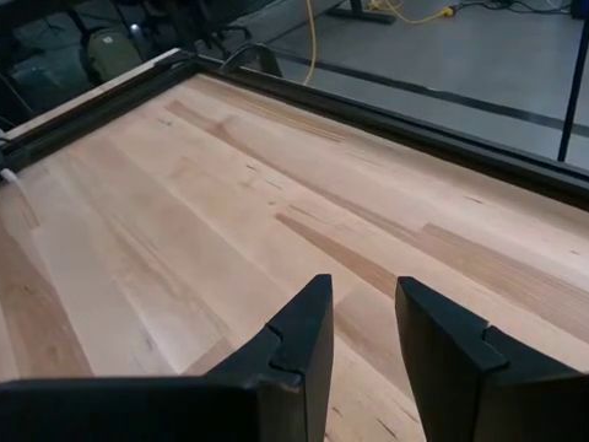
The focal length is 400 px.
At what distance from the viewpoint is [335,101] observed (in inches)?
18.10

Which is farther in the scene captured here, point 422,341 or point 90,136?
point 90,136

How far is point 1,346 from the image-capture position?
1.122 feet

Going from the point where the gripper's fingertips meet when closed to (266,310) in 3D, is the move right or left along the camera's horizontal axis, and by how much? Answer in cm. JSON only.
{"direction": "left", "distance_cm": 4.0}

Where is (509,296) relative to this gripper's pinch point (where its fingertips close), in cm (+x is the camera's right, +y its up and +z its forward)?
(11.6, -2.9, 13.3)

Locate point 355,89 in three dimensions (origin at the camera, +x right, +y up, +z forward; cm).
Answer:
(36.7, 78.8, 235.0)

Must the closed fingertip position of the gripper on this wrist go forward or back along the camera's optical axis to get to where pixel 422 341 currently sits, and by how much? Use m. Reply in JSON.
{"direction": "back", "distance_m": 0.027}

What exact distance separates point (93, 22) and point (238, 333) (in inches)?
160.78

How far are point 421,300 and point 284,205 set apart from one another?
28.9 centimetres

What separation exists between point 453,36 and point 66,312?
9.250 ft

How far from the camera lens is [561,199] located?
280mm

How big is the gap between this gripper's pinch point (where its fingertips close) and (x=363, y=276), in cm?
18.1

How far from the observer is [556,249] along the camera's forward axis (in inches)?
9.95

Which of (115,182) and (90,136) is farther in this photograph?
(90,136)

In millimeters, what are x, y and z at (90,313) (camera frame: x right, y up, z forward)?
(-166, -76, 340)

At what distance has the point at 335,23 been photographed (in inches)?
128.10

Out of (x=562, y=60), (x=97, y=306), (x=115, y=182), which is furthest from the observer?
(x=562, y=60)

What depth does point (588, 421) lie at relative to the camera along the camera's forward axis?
3.5 cm

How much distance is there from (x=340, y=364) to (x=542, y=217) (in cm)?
18.0

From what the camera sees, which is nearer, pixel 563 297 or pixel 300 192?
pixel 563 297

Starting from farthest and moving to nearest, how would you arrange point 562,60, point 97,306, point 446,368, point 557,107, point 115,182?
point 562,60, point 557,107, point 115,182, point 97,306, point 446,368

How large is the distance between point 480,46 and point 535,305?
101.44 inches

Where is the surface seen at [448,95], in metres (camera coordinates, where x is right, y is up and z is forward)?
(0.816, 0.666, 2.031)

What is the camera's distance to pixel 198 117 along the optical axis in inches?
22.04

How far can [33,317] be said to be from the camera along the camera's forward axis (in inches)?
14.05

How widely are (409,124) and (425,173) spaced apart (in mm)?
63

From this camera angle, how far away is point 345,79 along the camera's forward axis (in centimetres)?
247.8
